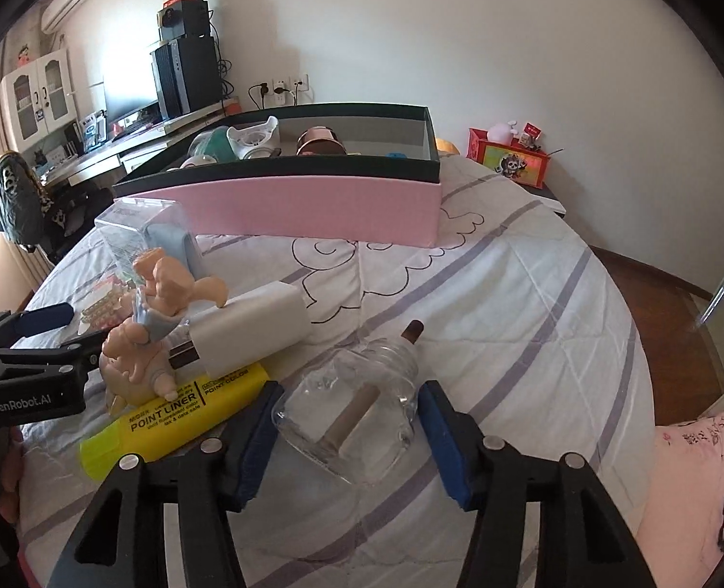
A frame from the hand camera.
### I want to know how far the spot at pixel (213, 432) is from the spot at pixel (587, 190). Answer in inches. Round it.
70in

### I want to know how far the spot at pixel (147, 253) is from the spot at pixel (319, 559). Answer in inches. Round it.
5in

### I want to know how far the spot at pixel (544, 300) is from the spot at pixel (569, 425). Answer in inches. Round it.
3in

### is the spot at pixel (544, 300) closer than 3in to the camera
No

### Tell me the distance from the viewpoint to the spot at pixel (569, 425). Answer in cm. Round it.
10cm

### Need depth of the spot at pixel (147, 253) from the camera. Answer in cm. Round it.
10cm

